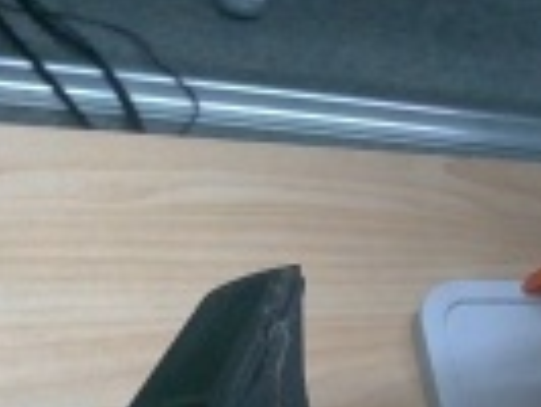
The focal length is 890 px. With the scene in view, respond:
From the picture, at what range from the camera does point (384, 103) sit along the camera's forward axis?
4.429 ft

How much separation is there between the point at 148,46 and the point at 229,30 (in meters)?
0.13

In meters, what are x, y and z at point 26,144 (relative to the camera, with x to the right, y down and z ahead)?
(-0.093, -0.022, 0.374)

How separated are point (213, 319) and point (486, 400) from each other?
243 millimetres

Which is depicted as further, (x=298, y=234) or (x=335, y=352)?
(x=298, y=234)

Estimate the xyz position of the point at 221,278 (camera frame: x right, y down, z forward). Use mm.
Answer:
(-17, 29, 343)

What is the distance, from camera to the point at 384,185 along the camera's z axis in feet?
1.27

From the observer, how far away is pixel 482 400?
0.31m

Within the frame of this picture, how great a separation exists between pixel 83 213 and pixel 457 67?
1.17 m

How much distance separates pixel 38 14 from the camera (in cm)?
135.6

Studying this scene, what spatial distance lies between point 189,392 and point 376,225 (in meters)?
0.30

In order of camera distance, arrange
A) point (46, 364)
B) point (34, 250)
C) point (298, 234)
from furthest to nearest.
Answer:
point (298, 234), point (34, 250), point (46, 364)

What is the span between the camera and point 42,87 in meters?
1.25

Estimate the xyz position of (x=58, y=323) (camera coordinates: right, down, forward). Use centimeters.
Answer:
(-7.2, 4.3, 32.1)

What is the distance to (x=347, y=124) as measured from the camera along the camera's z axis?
4.296ft

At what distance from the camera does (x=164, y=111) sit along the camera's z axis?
49.72 inches

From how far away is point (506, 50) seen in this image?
4.906 feet

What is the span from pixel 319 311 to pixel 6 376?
0.11 meters

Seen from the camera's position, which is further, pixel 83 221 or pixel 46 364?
pixel 83 221

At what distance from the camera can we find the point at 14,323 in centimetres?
31.9

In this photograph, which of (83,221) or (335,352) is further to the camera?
(83,221)

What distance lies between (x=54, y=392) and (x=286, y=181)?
0.13m

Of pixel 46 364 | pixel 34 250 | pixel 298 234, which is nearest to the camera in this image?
pixel 46 364
